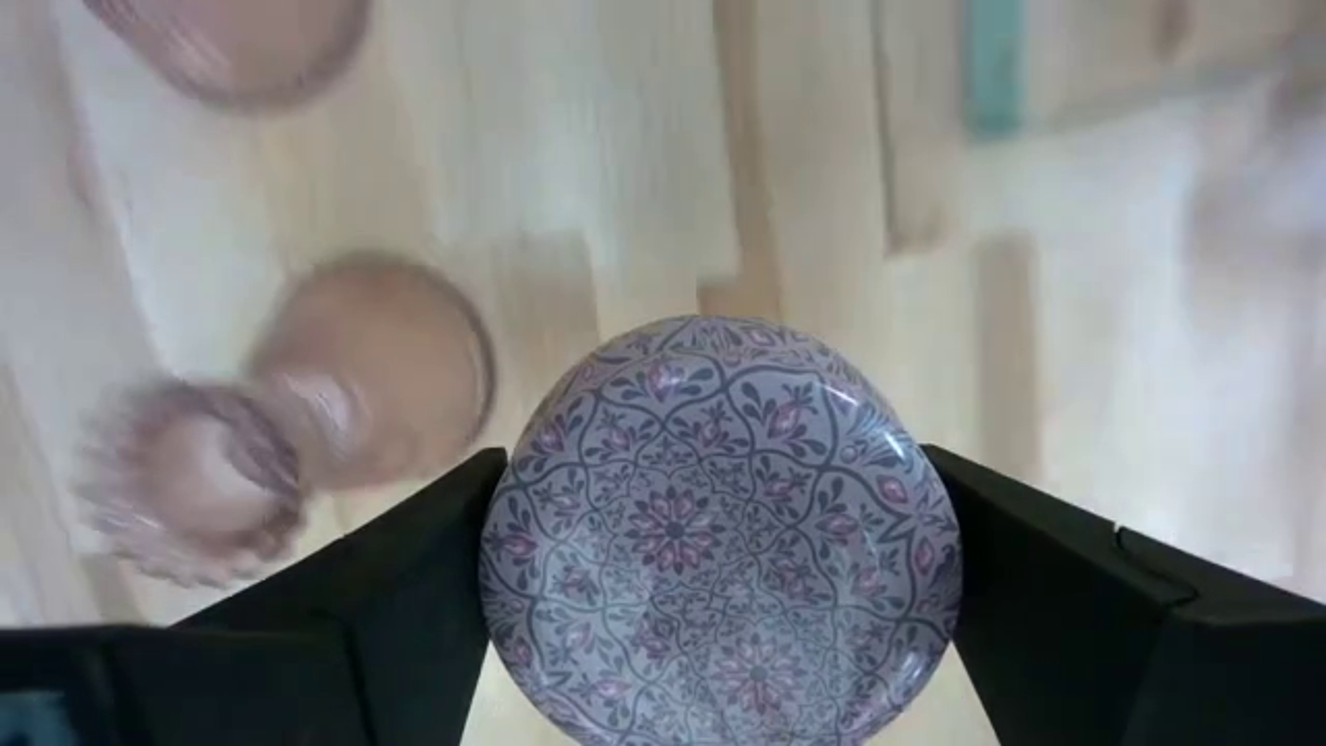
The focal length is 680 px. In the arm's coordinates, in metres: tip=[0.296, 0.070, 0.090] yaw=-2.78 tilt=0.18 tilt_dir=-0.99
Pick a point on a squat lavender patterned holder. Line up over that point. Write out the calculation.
Squat lavender patterned holder: at (717, 527)
Where the gripper would land: (723, 483)
Offset right in the image ≈ -0.002 m
Offset up in the image ≈ 0.002 m
Image right, in the arm's axes = (cos(yaw), sin(yaw)) = (cos(-2.78), sin(-2.78)) = (-0.935, -0.354)
Image up, in the arm's axes = (-sin(yaw), cos(yaw)) = (0.354, -0.935)
Move = offset right · image right + offset up · image up = -0.002 · (-0.935, -0.354) + 0.002 · (0.354, -0.935) = (0.003, -0.001) m
Goal = tip + move = (0.296, 0.070) + (0.003, -0.001) = (0.299, 0.069) m
Length of the move = √(0.003² + (-0.001)²) = 0.003 m
Already lined up (within 0.02 m)? 0.003 < 0.02, so yes
